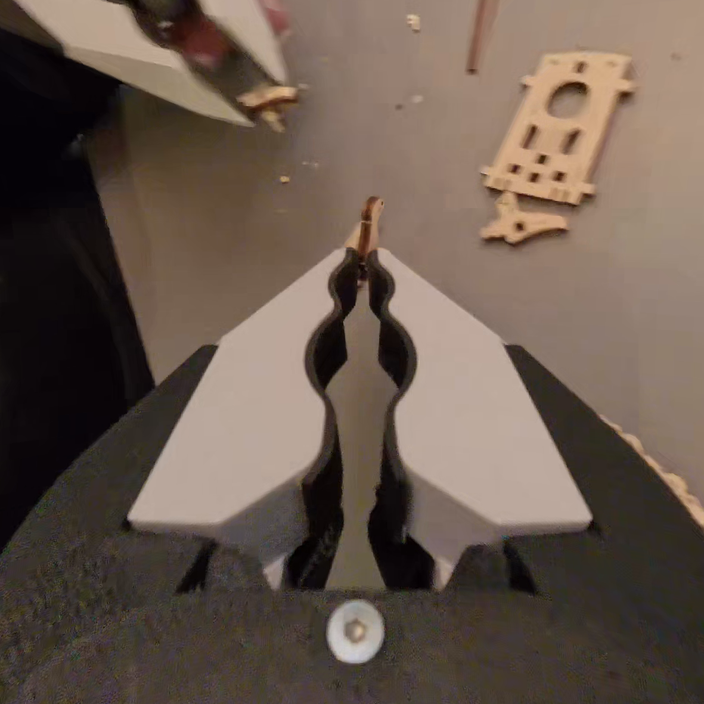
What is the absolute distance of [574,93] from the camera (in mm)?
145

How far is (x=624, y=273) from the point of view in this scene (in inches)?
5.23

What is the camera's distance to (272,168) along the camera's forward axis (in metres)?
0.219

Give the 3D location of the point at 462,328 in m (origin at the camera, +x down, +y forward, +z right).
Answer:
(-0.006, 0.099, 0.023)

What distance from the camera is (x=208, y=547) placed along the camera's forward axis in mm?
65

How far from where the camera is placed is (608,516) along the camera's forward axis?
0.067 metres

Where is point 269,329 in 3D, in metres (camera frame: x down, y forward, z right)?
(-0.006, 0.098, -0.017)

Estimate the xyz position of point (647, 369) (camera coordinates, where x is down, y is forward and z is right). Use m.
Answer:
(0.003, 0.128, 0.079)

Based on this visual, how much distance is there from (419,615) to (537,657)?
12mm

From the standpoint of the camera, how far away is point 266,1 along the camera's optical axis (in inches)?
6.53

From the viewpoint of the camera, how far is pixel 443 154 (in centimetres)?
16.9

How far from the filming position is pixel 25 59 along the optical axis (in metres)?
0.249

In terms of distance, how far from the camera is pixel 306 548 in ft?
0.597
